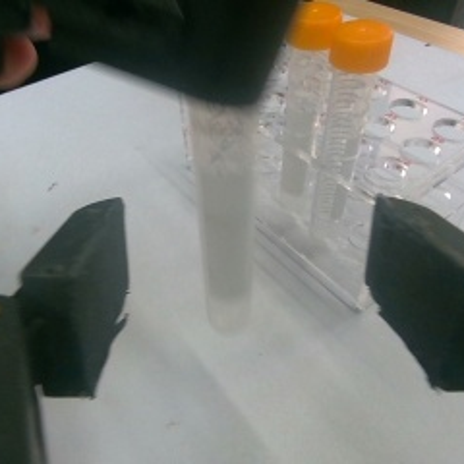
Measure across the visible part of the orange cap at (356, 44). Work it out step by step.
Actual span ≈ 1.9 cm
Endpoints: (334, 41), (389, 50)
Span in pixels = √((389 − 334)² + (50 − 41)²) = 56 px
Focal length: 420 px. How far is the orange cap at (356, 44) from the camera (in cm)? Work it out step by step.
Distance from the camera = focal length × actual span ÷ span in pixels = 420 × 1.9 ÷ 56 = 14.2 cm
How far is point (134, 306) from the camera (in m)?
0.218
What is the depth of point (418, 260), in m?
0.084
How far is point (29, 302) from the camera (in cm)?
7.2
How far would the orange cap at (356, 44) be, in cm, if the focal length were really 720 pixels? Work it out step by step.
Distance from the camera = focal length × actual span ÷ span in pixels = 720 × 1.9 ÷ 56 = 24.4 cm
